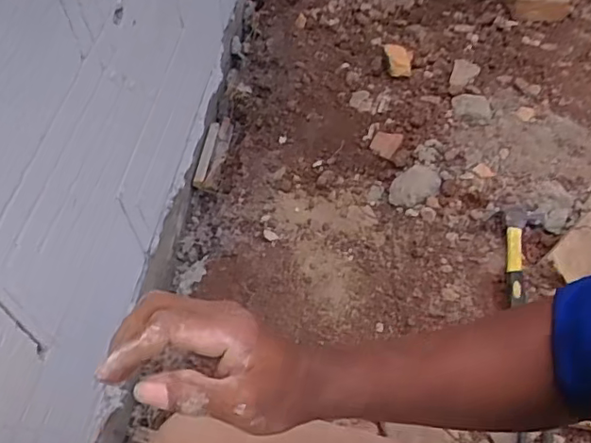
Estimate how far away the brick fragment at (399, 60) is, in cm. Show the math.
Edges: (397, 44), (397, 77)
Physical span: about 6.5 cm
Apparent span = 77 - 44 = 33 px
Focal length: about 570 px
Depth = focal length * physical span / apparent span = 570 * 6.5 / 33 = 112.3 cm
